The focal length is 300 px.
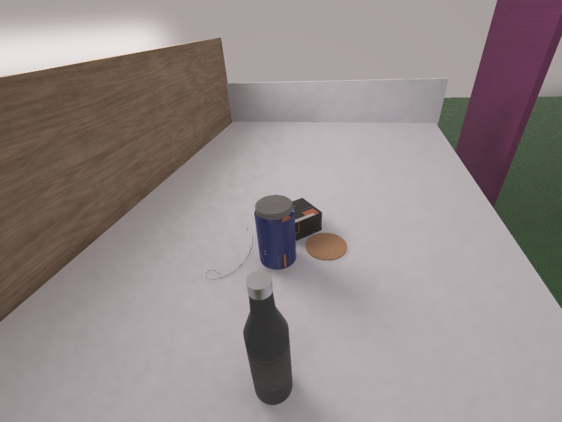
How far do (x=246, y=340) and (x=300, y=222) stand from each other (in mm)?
394

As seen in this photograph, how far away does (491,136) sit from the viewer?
171.5 cm

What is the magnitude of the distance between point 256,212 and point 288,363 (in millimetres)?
297

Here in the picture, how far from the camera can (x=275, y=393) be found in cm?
42.2

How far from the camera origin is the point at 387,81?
4.630 ft

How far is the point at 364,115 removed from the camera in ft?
4.98

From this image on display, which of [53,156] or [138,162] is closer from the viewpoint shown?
[53,156]

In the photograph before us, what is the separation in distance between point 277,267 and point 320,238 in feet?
0.51

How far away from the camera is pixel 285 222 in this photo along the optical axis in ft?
1.99

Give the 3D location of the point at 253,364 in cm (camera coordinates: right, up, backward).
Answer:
(-3.6, -20.3, -39.2)

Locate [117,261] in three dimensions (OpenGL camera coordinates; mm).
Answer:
(-405, -124, -733)

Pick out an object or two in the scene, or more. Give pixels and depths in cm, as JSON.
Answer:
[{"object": "jar", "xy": [275, 231], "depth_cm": 60.9}, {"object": "coaster", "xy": [326, 246], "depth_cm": 72.7}, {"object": "bottle", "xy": [267, 342], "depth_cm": 36.2}]

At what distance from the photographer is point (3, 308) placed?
0.61 metres

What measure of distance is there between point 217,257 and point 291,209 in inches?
9.42

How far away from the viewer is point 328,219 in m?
0.83

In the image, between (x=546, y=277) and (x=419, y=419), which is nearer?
(x=419, y=419)

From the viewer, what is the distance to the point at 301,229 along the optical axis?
2.455ft

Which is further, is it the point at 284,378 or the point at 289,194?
the point at 289,194
